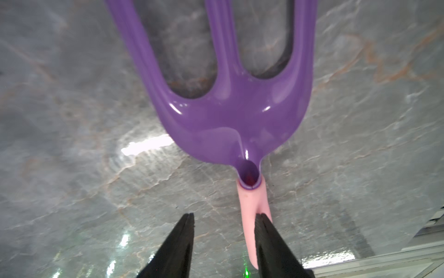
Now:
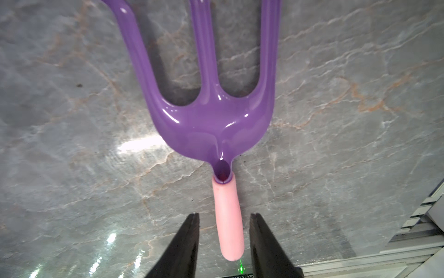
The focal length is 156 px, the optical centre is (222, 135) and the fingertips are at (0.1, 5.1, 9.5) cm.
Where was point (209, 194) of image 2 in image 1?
[195, 198]
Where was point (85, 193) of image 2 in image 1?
[50, 207]
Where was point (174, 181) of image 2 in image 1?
[151, 186]
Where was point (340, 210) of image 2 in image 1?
[354, 208]
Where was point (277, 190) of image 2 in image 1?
[277, 189]
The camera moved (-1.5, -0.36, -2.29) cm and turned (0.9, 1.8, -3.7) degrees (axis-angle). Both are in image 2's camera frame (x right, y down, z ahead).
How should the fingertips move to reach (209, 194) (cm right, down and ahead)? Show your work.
Same point in image 1: (195, 198)
Lens distortion: small
With the camera's turn undone = (195, 198) rotated by (-0.9, -1.8, 3.7) degrees = (186, 199)
Parallax in x = 186 - 209 = -23 px
Pixels from centre = 186 - 222 = -36 px
Depth = (focal length * move right - pixels from centre * move ahead) / parallax = (156 * (-1.5) - (-36) * (-2.29)) / (-23) = (-234 - 82.44) / (-23) = -316.44 / (-23) = 13.8 cm
Right of the camera: about -1.2 cm
Down from the camera: about 4.8 cm
From the fingertips = (right, down, depth) - fingertips = (-1.2, 4.8, 13.8) - (0.1, 5.1, 9.5) = (-1.3, -0.3, 4.3) cm
Would closing now pinch that exact spot? no
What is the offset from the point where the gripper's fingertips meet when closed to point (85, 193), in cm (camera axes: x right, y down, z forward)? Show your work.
Same point in image 1: (50, 207)
Lens distortion: small
With the camera's turn undone = (50, 207) rotated by (-0.9, -1.8, 3.7) degrees = (33, 201)
Parallax in x = 33 - 85 = -52 px
Pixels from centre = 33 - 222 = -189 px
Depth = (focal length * move right - pixels from centre * move ahead) / parallax = (156 * (-1.5) - (-189) * (-2.29)) / (-52) = (-234 - 432.81) / (-52) = -666.81 / (-52) = 12.8 cm
Right of the camera: about -11.3 cm
Down from the camera: about 4.4 cm
From the fingertips = (right, down, depth) - fingertips = (-11.3, 4.4, 12.8) - (0.1, 5.1, 9.5) = (-11.4, -0.7, 3.3) cm
Would closing now pinch that exact spot? no
